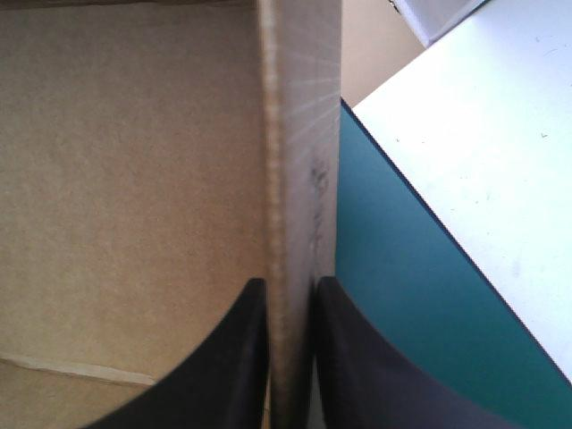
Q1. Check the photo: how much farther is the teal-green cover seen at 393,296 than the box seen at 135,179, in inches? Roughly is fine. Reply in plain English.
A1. Roughly 3 inches.

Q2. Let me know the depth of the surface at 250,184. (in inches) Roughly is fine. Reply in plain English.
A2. Approximately 7 inches.

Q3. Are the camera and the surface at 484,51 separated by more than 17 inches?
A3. no

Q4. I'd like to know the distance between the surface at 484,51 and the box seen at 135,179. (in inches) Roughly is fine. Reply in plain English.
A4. Roughly 10 inches.

